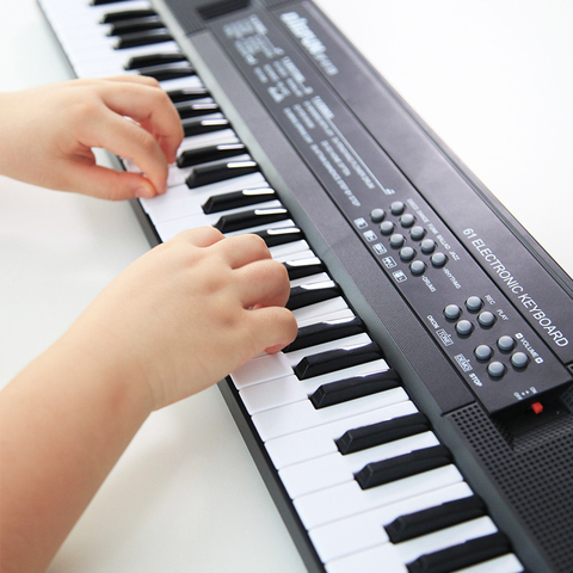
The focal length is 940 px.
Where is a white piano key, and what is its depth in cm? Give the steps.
Pixel: (370, 497)
Opposite edges: (299, 512), (460, 474)
Apparent size = √((460 − 299)² + (512 − 474)²) = 165 px
Actual size ≈ 7.5 cm
Depth = focal length × actual size ÷ apparent size = 940 × 7.5 ÷ 165 = 42.7 cm
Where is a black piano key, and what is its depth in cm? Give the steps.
Pixel: (435, 518)
Opposite edges: (387, 533), (484, 504)
Apparent size = √((484 − 387)² + (533 − 504)²) = 101 px
Actual size ≈ 4.5 cm
Depth = focal length × actual size ÷ apparent size = 940 × 4.5 ÷ 101 = 41.9 cm
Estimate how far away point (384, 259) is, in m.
0.49
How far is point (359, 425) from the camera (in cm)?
44.7
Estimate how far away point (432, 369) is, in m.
0.46
